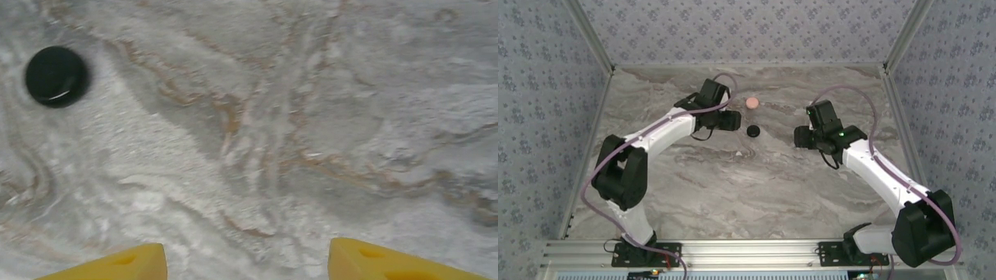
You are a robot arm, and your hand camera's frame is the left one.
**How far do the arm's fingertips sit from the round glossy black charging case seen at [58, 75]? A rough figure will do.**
9 inches

